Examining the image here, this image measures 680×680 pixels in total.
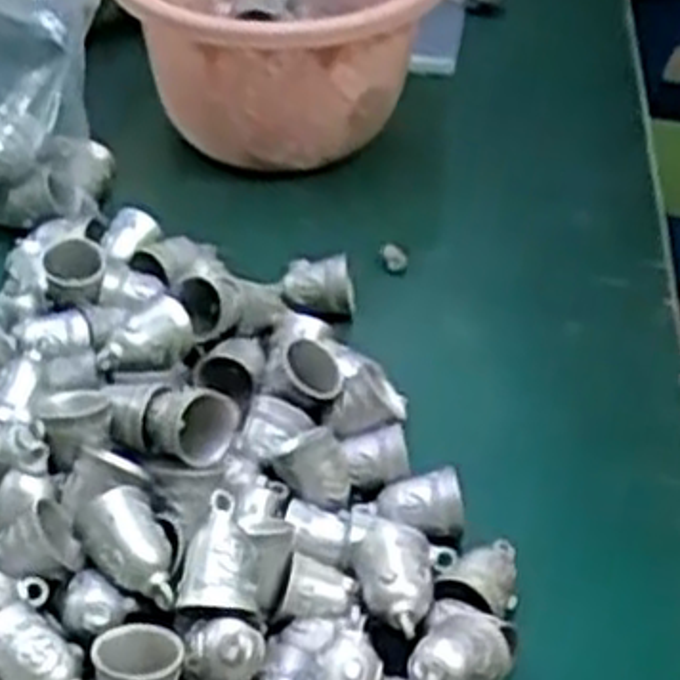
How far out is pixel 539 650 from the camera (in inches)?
15.94

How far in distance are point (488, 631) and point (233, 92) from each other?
0.991 ft

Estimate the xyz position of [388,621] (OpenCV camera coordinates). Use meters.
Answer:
(0.015, 0.087, 0.394)

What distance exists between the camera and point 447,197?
0.591m

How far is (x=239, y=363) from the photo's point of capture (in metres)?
0.483

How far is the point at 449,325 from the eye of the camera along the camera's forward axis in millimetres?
537

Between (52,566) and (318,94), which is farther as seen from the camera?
(318,94)

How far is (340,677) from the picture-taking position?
0.359 meters

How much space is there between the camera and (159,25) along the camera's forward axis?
58.5 centimetres

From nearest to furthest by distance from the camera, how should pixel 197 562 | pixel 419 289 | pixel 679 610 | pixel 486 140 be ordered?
pixel 197 562
pixel 679 610
pixel 419 289
pixel 486 140

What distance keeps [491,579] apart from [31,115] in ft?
0.966

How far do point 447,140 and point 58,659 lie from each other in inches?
13.63

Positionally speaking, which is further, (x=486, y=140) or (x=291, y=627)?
(x=486, y=140)

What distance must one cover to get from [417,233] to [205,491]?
20.2cm

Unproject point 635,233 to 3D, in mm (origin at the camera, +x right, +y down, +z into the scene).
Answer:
(131, -46, 590)

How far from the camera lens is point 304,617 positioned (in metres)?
0.400

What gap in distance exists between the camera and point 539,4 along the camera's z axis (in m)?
0.755

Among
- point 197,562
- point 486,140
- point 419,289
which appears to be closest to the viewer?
point 197,562

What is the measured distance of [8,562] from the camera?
385mm

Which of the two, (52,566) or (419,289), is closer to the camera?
(52,566)

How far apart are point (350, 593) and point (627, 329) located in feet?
0.642

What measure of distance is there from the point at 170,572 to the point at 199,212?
0.260 metres

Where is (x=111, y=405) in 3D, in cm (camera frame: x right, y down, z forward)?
(-7.8, 2.2, 43.8)
